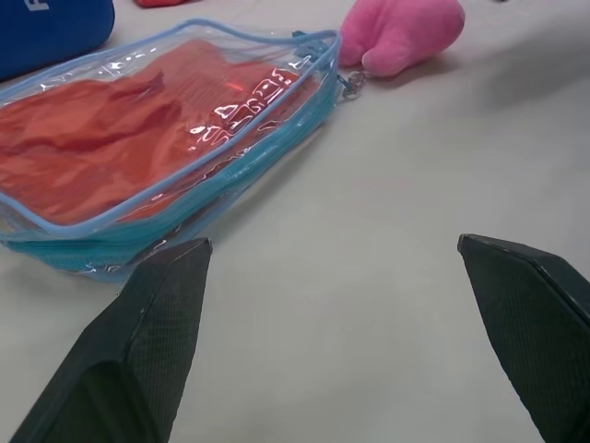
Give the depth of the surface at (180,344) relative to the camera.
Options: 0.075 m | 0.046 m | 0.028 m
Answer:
0.075 m
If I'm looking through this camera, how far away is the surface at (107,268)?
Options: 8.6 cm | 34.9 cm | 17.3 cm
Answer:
17.3 cm
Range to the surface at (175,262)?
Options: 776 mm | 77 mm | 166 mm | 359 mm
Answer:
77 mm
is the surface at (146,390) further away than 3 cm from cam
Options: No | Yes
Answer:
Yes
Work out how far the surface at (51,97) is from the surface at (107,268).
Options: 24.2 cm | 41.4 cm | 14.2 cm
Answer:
14.2 cm
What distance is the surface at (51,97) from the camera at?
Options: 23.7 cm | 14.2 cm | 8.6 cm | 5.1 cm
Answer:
23.7 cm
